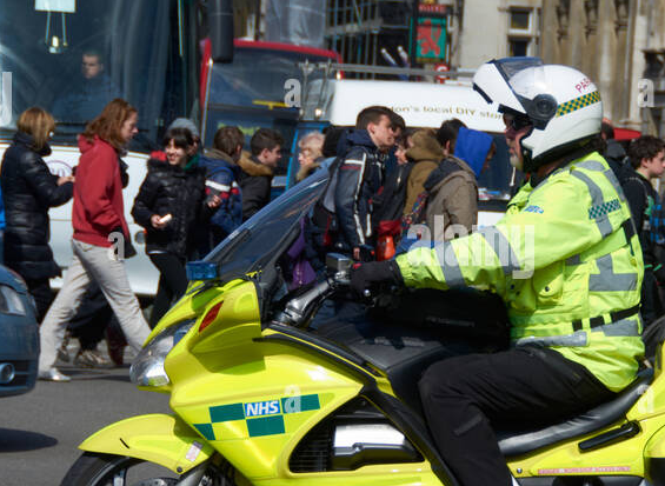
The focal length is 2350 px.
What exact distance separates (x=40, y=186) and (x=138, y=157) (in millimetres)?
3872

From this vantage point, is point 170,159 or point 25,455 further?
point 170,159

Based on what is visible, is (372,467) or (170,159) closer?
(372,467)

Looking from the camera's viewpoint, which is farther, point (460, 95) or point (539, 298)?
point (460, 95)

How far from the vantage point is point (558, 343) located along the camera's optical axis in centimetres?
699

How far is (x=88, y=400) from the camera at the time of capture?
598 inches

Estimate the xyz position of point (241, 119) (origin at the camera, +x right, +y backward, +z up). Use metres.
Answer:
(-1.45, -37.99, 1.98)

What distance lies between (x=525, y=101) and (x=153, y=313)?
13293 millimetres

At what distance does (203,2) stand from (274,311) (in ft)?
47.8

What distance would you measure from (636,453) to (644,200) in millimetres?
9440

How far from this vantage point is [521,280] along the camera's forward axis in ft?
23.1

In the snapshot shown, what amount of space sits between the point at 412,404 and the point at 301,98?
2805cm

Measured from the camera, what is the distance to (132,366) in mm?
7221

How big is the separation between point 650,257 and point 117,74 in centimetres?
590

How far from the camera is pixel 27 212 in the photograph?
16.9 meters

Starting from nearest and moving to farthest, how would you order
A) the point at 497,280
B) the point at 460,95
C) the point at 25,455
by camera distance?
the point at 497,280 < the point at 25,455 < the point at 460,95

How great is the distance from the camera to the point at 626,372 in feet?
23.1

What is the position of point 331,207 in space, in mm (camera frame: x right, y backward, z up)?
(-4, -9813, 147)

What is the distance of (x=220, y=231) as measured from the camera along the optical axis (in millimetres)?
17367

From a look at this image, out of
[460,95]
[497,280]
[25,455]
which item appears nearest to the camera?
[497,280]

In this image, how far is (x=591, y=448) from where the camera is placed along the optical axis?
7066 mm

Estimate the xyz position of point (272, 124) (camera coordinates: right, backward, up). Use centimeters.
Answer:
(-95, -3765, 189)

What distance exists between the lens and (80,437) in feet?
42.9
